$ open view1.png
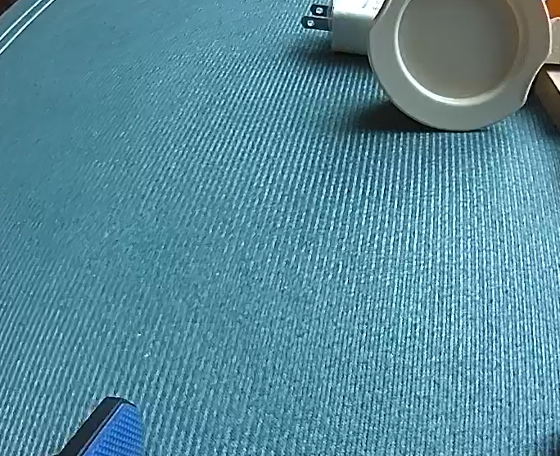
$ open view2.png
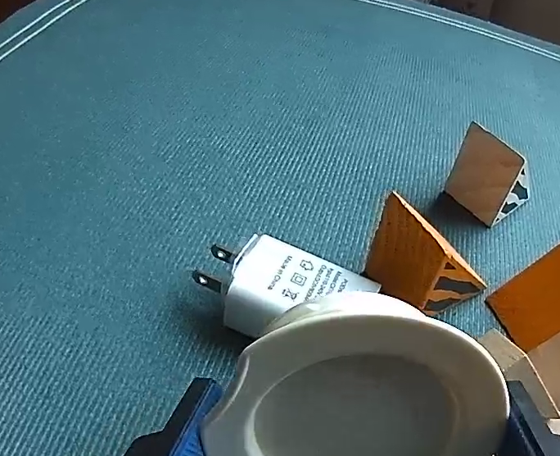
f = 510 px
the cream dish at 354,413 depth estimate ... 10.2 centimeters.
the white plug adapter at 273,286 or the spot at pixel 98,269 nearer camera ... The white plug adapter at 273,286.
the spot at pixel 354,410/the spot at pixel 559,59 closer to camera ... The spot at pixel 354,410.
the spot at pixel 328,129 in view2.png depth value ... 25.5 centimeters.
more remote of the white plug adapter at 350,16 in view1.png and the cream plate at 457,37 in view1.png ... The white plug adapter.
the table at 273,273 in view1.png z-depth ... 14.0 centimeters.
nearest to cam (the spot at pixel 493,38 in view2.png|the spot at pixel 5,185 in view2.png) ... The spot at pixel 5,185 in view2.png.
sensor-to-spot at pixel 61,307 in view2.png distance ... 16.3 centimeters.
